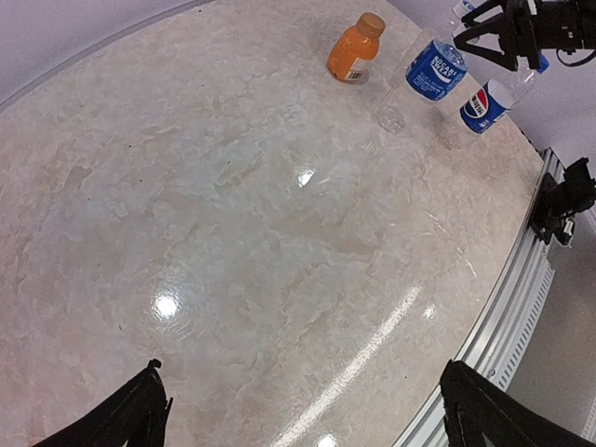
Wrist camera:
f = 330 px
(1) Hey, which is nearer the camera, pixel 209,78 or pixel 322,433? Tell me briefly.
Solution: That would be pixel 322,433.
(2) How far does the camera sit from pixel 252,291? I need it in inches. Tell me briefly.
Solution: 14.0 in from the camera.
(3) What's the z-distance of pixel 560,367 from the camera? I need it in inches. Tell me briefly.
Solution: It's 17.7 in away.
